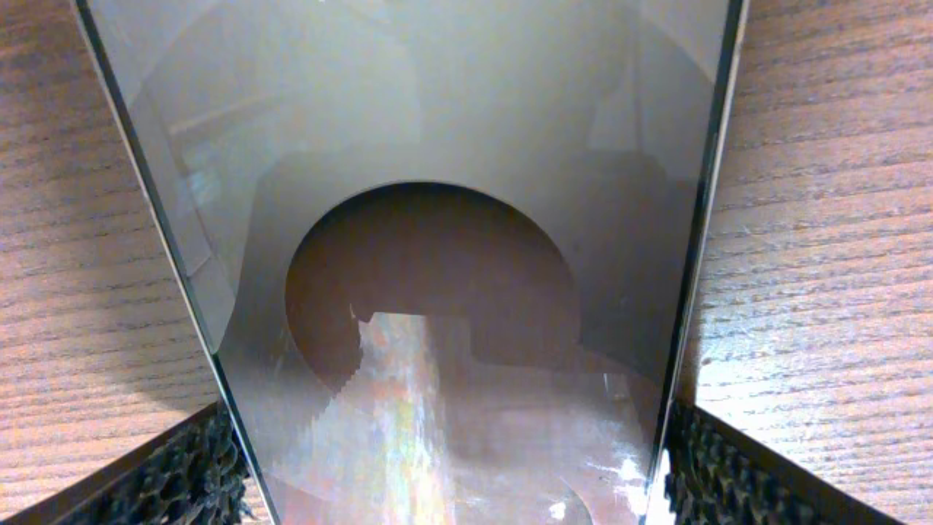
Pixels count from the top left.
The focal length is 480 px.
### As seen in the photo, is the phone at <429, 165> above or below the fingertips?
above

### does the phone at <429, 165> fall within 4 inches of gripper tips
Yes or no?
yes

